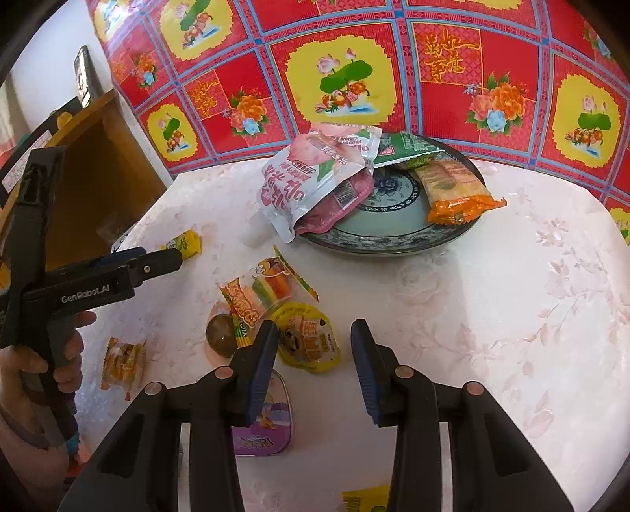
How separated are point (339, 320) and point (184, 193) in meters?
0.294

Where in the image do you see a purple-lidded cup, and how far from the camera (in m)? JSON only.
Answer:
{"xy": [268, 429], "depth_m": 0.092}

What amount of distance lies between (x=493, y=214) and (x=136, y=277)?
0.263 metres

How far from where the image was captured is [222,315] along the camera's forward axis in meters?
0.143

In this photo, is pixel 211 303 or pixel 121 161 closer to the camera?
pixel 211 303

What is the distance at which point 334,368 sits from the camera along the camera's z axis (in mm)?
120

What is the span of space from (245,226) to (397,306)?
14.9 centimetres

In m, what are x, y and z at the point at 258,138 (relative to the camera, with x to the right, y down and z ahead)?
(-0.077, -0.170, 0.289)

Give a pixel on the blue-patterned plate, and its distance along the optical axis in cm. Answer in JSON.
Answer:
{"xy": [393, 236], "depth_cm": 15.6}

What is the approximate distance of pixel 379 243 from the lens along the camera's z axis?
0.152m

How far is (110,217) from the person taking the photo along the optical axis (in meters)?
0.536

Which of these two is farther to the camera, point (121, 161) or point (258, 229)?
point (121, 161)

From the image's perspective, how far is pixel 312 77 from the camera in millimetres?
202

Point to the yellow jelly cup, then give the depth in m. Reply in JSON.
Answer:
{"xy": [306, 338], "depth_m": 0.112}

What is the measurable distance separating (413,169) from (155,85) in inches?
15.17

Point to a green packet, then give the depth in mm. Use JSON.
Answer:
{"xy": [401, 150], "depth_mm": 168}

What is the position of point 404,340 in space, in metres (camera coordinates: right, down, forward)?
(0.047, 0.041, 0.119)

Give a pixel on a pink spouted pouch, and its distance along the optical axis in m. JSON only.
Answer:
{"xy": [310, 174], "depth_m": 0.147}

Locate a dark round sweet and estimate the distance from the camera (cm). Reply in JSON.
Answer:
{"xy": [221, 334], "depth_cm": 13.4}

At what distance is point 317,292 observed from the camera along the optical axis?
151 millimetres

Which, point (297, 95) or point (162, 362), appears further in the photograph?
point (297, 95)

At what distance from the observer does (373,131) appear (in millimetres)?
199

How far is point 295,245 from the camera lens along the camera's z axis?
18.1cm
